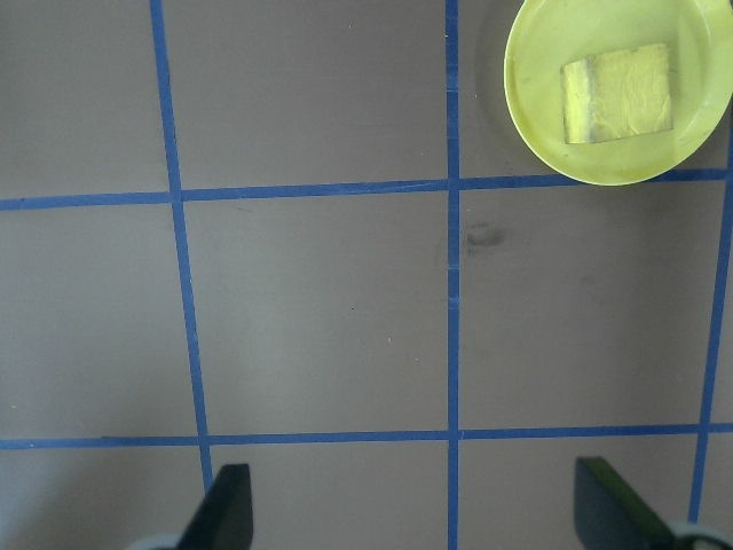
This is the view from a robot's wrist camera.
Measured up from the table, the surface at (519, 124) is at 1.7 cm.
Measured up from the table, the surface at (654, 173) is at 2.1 cm.
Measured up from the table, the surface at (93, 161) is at 0.0 cm.
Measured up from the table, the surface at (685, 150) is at 1.7 cm.
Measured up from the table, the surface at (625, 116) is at 6.2 cm.
